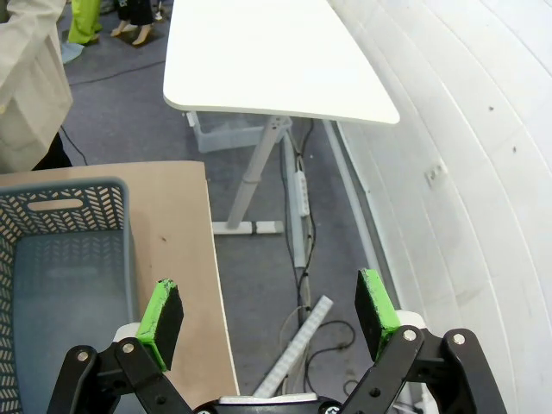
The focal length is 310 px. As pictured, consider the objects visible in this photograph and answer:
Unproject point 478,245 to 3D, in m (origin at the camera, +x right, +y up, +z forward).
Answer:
(0.772, -0.116, 1.031)

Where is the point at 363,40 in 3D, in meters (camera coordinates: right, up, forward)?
(0.509, 1.019, 1.601)

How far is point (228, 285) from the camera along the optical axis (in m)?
1.35

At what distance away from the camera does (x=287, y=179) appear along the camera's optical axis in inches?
66.64

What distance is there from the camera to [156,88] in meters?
1.75

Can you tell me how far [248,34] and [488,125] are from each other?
894mm

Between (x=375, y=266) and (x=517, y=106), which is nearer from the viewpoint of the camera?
(x=517, y=106)

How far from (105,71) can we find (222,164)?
3.529ft

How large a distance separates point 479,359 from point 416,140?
1.43 m

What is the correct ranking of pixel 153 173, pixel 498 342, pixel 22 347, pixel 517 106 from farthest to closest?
1. pixel 498 342
2. pixel 517 106
3. pixel 153 173
4. pixel 22 347

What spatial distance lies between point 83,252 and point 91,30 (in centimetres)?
220.4

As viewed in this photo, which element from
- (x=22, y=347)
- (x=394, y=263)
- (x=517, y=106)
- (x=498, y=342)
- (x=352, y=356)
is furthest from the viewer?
(x=394, y=263)

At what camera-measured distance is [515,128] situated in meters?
0.84

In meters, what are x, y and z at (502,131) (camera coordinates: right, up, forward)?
(0.805, 0.298, 0.891)

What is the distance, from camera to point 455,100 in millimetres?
1077

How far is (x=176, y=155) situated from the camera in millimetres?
1569

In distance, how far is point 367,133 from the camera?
1670 millimetres

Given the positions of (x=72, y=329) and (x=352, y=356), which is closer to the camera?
(x=72, y=329)

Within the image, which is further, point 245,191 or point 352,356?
point 352,356

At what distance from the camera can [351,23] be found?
1.68 meters

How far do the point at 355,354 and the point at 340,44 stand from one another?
1284mm

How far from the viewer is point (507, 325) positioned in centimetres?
87.6

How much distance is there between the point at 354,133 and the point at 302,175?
1.431 feet
